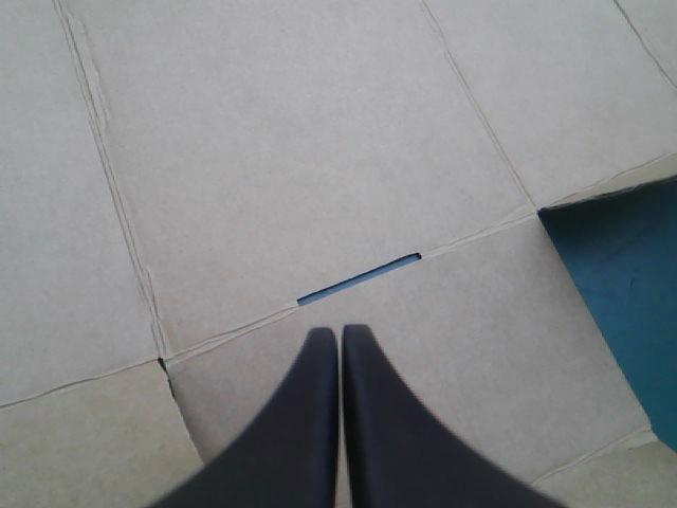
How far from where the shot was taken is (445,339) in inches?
10.18

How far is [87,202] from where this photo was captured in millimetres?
274

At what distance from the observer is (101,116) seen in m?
0.290

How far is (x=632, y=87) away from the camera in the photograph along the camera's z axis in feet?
1.035

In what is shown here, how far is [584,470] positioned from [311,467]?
0.228 meters

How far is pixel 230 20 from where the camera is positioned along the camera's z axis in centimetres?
31.5

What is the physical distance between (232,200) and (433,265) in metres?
0.111

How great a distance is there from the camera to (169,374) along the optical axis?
0.248 m

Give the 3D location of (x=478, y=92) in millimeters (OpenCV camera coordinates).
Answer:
(85, -80, 308)

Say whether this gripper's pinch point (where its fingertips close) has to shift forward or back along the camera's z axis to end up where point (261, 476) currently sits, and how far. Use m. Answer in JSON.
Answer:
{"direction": "back", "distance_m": 0.056}

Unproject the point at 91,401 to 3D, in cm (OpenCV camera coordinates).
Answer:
(-11.1, 8.0, 24.2)

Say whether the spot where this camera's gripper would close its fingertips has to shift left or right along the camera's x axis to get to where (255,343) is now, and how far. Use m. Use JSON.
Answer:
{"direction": "left", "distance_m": 0.040}

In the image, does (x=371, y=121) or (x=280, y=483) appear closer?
(x=280, y=483)

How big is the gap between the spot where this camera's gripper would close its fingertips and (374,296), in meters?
0.145

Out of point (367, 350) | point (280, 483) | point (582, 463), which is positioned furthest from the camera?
point (582, 463)

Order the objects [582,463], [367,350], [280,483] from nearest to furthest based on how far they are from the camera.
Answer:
[280,483], [367,350], [582,463]

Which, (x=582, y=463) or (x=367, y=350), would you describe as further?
(x=582, y=463)

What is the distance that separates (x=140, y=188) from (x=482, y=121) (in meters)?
0.195

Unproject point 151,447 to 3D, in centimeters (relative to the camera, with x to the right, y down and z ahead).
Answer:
(-8.2, 9.9, 23.8)

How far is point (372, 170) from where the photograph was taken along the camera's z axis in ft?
0.946

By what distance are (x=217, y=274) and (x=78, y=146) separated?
0.105 meters

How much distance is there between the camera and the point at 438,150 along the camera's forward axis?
29.4 centimetres

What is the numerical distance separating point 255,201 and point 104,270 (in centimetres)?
8.3

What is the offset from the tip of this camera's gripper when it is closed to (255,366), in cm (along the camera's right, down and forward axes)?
(-3.9, 3.5, 13.1)

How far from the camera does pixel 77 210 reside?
10.73 inches

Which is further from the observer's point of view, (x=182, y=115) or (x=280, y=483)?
(x=182, y=115)

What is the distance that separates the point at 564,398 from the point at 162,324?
0.197 metres
